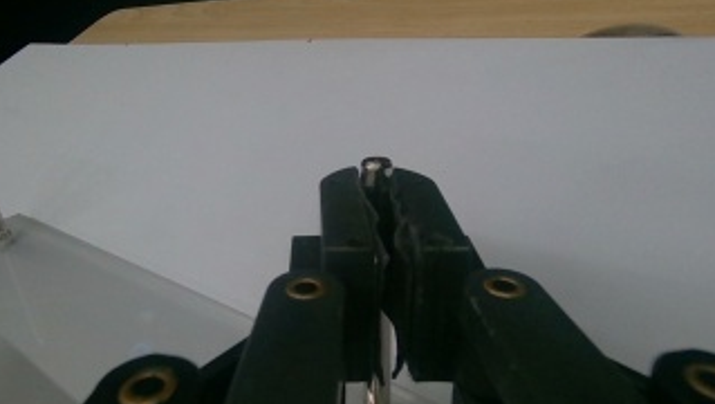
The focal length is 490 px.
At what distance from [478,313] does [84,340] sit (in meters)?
0.156

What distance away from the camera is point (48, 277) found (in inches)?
7.88

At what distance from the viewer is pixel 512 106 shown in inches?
7.37

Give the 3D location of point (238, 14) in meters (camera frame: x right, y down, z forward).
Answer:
(-0.099, -0.156, 0.395)

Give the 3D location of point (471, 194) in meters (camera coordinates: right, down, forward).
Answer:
(0.038, -0.003, 0.165)

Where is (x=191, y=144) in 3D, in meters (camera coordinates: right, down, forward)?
(-0.085, -0.029, 0.245)

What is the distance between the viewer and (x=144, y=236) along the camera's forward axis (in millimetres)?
207

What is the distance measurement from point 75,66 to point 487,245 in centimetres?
38.6

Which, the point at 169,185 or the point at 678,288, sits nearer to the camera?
the point at 678,288

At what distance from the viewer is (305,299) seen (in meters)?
0.067

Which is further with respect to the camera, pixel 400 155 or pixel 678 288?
pixel 400 155

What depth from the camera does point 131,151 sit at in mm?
262

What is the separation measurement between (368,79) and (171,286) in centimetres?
12.8

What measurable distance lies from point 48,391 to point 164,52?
258 mm

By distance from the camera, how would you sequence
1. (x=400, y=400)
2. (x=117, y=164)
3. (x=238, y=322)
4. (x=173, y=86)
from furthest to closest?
(x=173, y=86), (x=117, y=164), (x=238, y=322), (x=400, y=400)

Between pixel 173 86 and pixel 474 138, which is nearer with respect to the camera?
pixel 474 138

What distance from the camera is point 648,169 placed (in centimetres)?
15.1

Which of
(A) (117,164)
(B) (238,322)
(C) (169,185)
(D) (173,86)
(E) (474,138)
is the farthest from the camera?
(D) (173,86)

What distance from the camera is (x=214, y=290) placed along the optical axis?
0.173 metres

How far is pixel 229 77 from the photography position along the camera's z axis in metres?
0.281

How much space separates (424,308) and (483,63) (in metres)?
0.160

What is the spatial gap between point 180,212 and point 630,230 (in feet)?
0.557

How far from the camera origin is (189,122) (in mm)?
261
